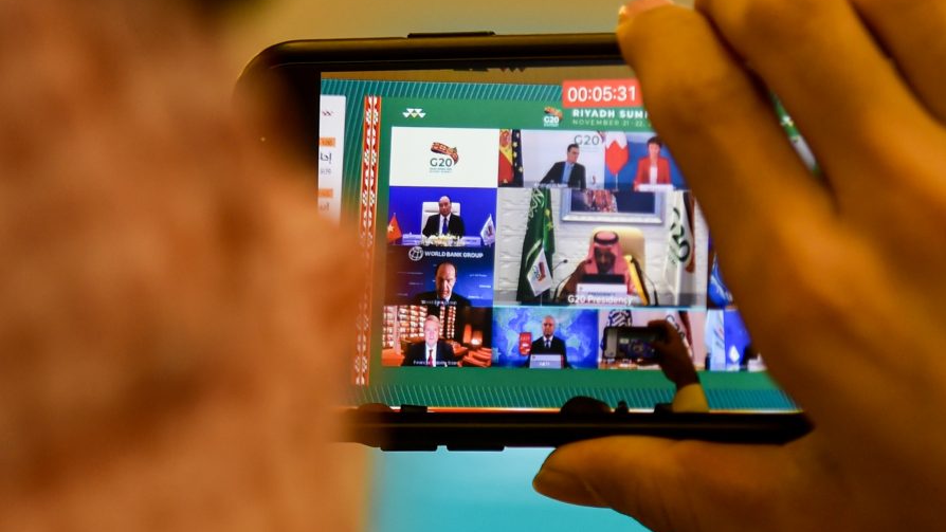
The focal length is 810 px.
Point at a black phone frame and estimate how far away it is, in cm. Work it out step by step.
Position in the image: (442, 421)
Edges: (333, 40), (606, 435)
Apparent size = √((606 - 333)² + (435 - 40)²) = 480 px
Actual size ≈ 8.4 cm
Depth = focal length × actual size / apparent size = 810 × 8.4 / 480 = 14.2 cm
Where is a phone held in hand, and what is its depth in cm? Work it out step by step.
Position in the image: (513, 245)
Edges: (288, 42), (782, 441)
Apparent size = √((782 - 288)² + (441 - 42)²) = 635 px
Actual size ≈ 13.1 cm
Depth = focal length × actual size / apparent size = 810 × 13.1 / 635 = 16.7 cm
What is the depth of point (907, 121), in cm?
7.8
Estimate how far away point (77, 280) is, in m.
0.049
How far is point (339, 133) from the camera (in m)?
0.163
